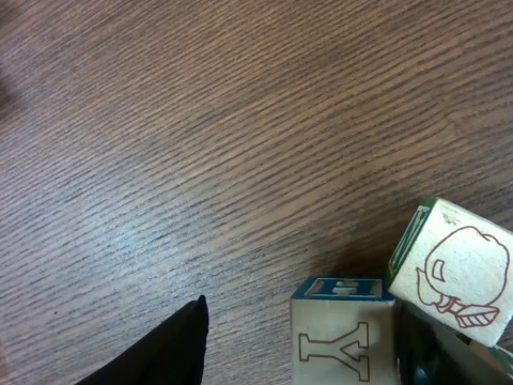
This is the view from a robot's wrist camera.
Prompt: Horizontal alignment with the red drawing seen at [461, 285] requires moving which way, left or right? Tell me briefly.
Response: Relative to the gripper, the red drawing seen at [461, 285] is on the right.

